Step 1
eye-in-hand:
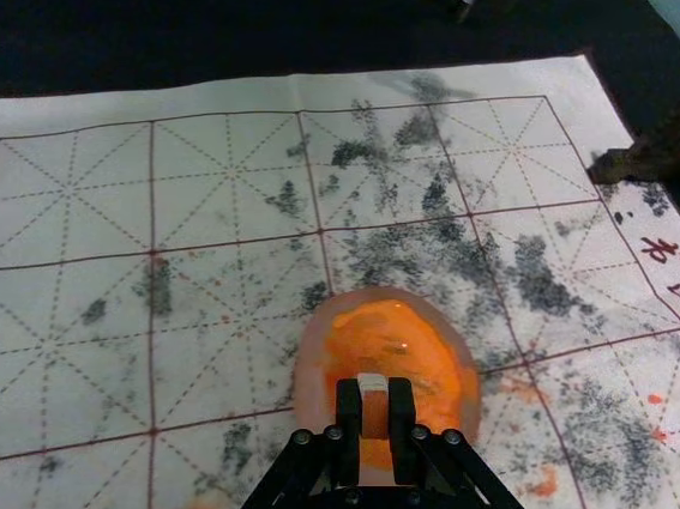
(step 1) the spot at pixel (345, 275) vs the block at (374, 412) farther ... The spot at pixel (345, 275)
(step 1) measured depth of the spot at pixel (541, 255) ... 29 cm
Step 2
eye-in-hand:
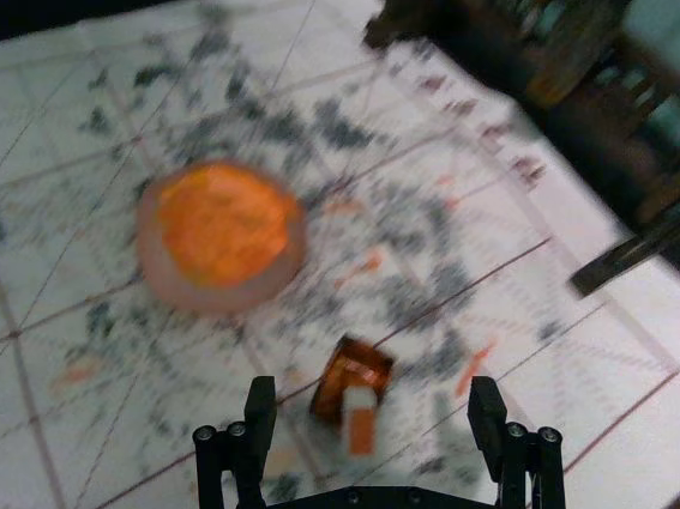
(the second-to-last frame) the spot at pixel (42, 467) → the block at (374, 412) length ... 17 cm
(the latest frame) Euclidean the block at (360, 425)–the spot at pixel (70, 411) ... 15 cm
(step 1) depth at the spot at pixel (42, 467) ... 22 cm
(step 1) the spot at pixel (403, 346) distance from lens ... 24 cm
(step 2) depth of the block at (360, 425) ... 17 cm
